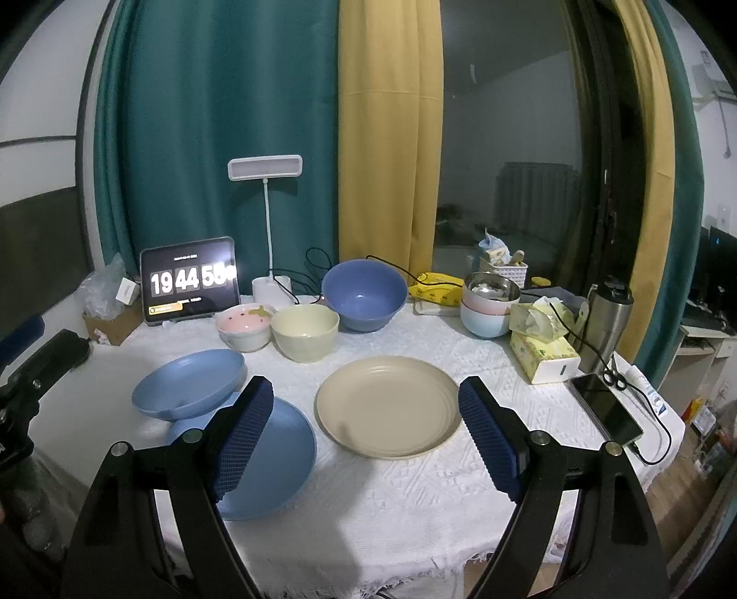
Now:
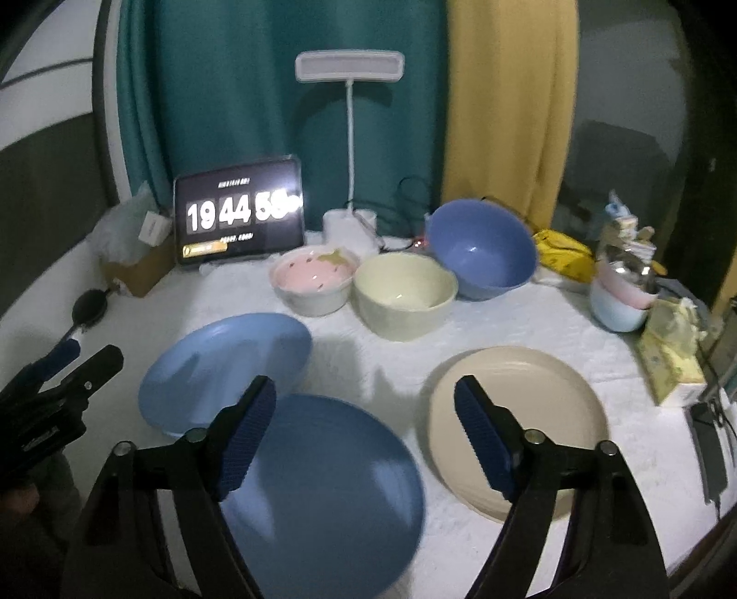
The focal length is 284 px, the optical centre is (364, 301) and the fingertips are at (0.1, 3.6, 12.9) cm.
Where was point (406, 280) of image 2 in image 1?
[307, 320]
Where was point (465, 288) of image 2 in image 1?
[352, 324]
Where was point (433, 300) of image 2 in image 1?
[325, 331]
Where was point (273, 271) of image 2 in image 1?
[217, 322]
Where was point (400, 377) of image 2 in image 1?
[305, 384]
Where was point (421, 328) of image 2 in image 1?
[319, 352]
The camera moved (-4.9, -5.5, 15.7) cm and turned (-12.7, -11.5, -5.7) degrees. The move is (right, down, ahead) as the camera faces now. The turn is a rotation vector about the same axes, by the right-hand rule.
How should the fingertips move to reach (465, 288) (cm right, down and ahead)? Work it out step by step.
Match in image 1: (352, 324)
Lens distortion: too large to triangulate
Estimated depth ≈ 34.9 cm
Right of the camera ≈ 12.9 cm
Down from the camera ≈ -1.6 cm
From the fingertips = (right, down, depth) - fingertips = (12.9, -1.6, 34.9) - (0.1, 3.6, 12.9) = (12.8, -5.2, 22.0) cm
Between the fingers? no
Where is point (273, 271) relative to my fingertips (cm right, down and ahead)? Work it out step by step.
Match in image 1: (217, 322)
Lens distortion: too large to triangulate
Estimated depth ≈ 35.4 cm
Right of the camera ≈ -11.9 cm
Down from the camera ≈ -3.9 cm
From the fingertips = (right, down, depth) - fingertips = (-11.9, -3.9, 35.4) - (0.1, 3.6, 12.9) = (-12.0, -7.5, 22.5) cm
Between the fingers? no
